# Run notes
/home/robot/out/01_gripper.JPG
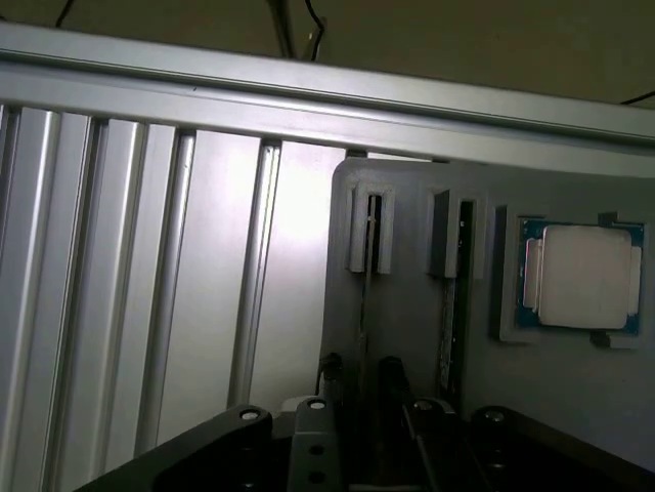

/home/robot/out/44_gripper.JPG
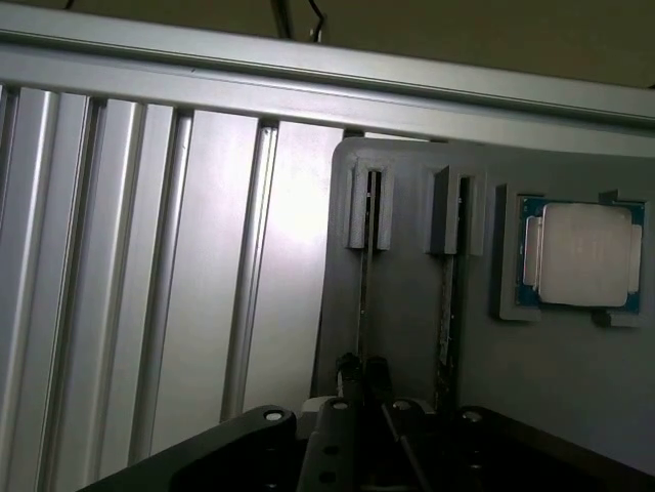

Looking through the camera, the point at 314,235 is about 19 centimetres away.
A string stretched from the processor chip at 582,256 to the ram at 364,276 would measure 9 centimetres.
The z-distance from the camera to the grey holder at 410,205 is 18 centimetres.
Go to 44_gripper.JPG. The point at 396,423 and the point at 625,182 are 16 centimetres apart.
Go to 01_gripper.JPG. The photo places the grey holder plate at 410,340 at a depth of 18 centimetres.
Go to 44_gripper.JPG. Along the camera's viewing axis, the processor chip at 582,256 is 17 centimetres out.
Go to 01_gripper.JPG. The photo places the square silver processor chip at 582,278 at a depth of 17 centimetres.
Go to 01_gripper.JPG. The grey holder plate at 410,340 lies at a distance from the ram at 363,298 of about 3 centimetres.
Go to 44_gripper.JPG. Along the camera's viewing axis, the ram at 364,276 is 18 centimetres out.
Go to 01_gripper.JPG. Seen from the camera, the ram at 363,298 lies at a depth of 18 centimetres.
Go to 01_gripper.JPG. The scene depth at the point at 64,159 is 19 centimetres.
